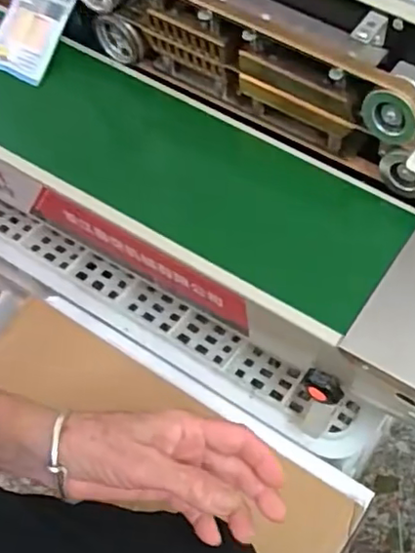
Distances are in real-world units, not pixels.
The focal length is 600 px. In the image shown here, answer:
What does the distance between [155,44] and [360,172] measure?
0.740 ft

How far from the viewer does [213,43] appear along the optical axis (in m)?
0.550

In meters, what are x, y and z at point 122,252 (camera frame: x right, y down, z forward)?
(-0.074, -0.019, 0.574)

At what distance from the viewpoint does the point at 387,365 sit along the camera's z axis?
428 millimetres

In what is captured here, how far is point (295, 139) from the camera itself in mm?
577

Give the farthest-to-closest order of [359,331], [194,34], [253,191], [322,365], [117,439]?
[253,191], [194,34], [322,365], [359,331], [117,439]

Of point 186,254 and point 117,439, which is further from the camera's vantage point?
point 186,254

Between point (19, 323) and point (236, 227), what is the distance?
22.10 inches

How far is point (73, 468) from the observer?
346 millimetres

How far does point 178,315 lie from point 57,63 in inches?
11.14

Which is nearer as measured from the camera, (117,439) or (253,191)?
(117,439)

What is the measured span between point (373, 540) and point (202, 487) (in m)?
0.535

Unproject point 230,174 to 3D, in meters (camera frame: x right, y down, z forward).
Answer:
(0.028, -0.106, 0.663)

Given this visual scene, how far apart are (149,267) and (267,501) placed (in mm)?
250

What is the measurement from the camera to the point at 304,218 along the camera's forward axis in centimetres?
64.3

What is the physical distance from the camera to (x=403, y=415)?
45.4 cm

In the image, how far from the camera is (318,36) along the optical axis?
1.654ft

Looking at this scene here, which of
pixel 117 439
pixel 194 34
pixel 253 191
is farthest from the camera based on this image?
pixel 253 191

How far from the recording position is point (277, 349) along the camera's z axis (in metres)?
0.519

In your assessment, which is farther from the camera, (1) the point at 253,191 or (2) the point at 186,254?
(1) the point at 253,191

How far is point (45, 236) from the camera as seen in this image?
0.719m

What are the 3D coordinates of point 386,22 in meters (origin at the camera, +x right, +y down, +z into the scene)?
(0.139, -0.192, 0.474)

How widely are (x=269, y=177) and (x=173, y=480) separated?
1.251ft
